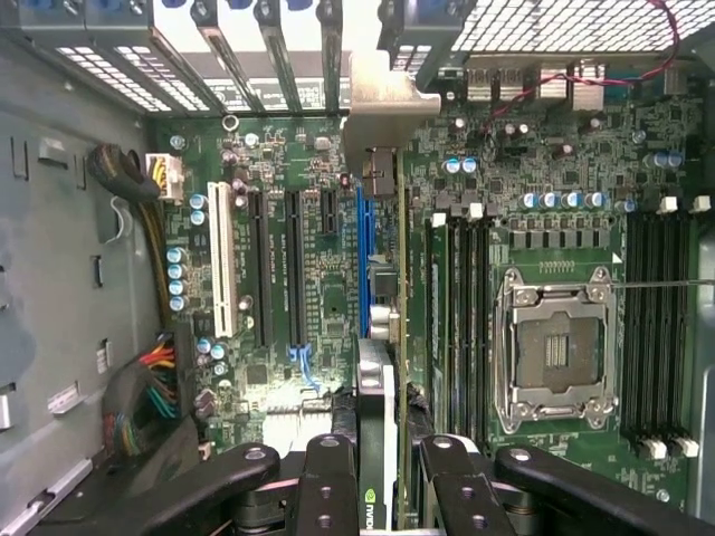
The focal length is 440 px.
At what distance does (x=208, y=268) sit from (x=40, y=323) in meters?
0.10

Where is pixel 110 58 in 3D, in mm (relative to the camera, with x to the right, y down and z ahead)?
(-92, -80, 163)

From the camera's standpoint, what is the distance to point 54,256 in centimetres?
16.5

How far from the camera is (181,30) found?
0.15 metres

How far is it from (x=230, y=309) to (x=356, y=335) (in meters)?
0.07

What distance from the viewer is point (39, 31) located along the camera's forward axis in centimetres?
14.0

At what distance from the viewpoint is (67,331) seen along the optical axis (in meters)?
0.17

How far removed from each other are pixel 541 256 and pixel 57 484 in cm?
25.9

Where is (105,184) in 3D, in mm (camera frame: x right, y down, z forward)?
(-108, -38, 187)

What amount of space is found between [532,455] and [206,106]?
0.715 ft

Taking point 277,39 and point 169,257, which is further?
point 169,257

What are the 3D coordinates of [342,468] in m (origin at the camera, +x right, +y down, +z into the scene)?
(-0.003, 0.042, 0.094)

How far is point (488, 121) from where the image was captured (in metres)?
0.25

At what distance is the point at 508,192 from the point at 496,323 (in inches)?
3.07

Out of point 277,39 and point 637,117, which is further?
point 637,117

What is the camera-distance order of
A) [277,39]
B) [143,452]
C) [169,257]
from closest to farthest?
1. [277,39]
2. [143,452]
3. [169,257]

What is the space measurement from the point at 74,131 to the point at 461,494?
0.640 ft

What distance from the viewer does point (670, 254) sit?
0.26 metres

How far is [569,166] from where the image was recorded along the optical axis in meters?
0.26

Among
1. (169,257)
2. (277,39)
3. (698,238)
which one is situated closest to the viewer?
(277,39)

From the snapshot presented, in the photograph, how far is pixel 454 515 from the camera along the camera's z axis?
0.08 meters

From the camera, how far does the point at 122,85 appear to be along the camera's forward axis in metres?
0.19
